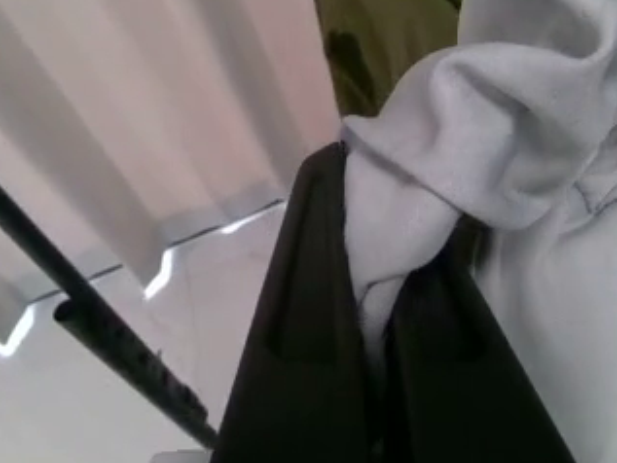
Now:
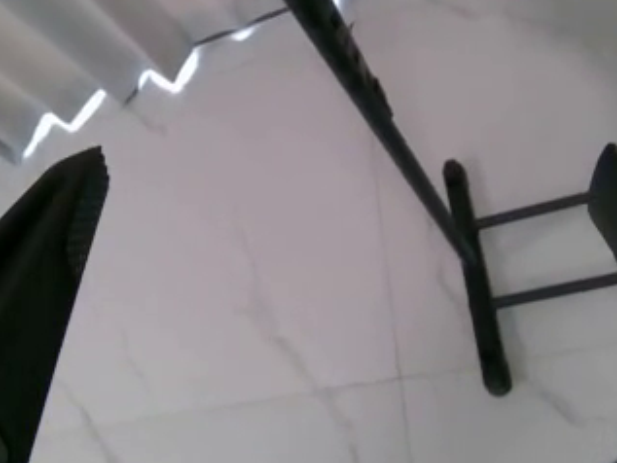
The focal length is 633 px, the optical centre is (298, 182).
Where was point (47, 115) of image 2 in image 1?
out of view
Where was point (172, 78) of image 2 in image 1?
[3, 340]
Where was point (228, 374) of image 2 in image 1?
out of view
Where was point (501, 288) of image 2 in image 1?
out of view
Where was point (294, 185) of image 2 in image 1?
[130, 452]
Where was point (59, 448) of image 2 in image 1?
out of view
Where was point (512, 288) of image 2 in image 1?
out of view
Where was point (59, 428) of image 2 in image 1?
out of view
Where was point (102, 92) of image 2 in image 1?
out of view
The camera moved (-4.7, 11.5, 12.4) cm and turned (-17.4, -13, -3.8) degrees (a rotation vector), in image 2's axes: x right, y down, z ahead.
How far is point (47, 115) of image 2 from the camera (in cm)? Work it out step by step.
Match in image 1: out of view, so can't triangulate
Estimated depth: about 167.3 cm
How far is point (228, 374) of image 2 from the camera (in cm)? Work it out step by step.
Match in image 1: out of view, so can't triangulate
Estimated depth: about 116.1 cm
